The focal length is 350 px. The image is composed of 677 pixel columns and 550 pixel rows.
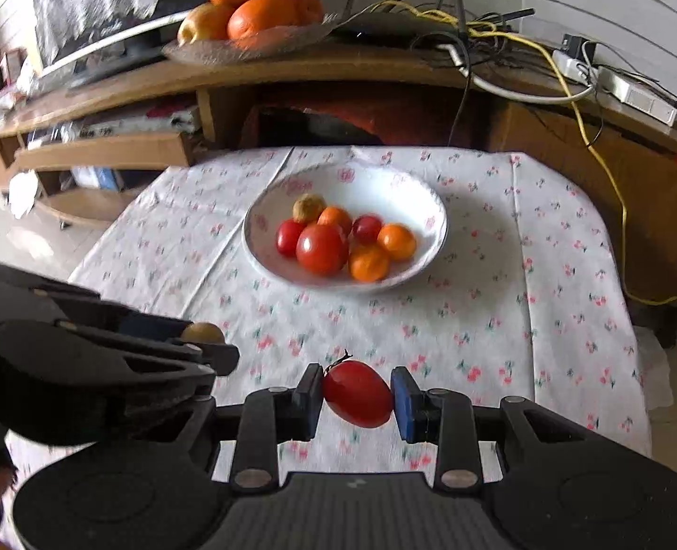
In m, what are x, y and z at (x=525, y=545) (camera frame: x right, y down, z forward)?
(0.027, 0.039, 0.034)

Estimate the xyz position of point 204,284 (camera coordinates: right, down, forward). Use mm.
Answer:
(-125, 8, 311)

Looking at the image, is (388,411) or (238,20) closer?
(388,411)

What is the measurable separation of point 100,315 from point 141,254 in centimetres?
22.2

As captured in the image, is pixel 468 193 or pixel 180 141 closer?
pixel 468 193

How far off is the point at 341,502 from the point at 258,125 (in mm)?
531

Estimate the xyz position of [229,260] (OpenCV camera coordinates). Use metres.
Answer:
(-0.105, -0.015, 0.330)

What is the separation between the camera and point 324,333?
27.0cm

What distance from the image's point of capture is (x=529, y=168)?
1.178 ft

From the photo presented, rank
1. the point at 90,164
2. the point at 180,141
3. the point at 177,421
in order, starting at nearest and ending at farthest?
the point at 177,421, the point at 180,141, the point at 90,164

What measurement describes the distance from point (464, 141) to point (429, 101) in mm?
86

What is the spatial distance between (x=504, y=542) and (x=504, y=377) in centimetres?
21.9

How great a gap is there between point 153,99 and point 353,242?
1.639ft

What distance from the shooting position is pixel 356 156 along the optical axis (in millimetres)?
432

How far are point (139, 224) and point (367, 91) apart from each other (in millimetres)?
366

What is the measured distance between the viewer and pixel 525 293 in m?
0.28

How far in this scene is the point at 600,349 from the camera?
0.23 meters

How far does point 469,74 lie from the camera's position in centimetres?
31.7

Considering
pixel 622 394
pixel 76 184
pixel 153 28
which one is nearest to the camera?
pixel 622 394

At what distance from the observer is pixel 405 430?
0.324 feet

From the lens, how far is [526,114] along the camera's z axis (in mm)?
343

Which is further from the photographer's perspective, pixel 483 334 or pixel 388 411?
pixel 483 334

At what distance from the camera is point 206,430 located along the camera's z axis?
0.07 metres
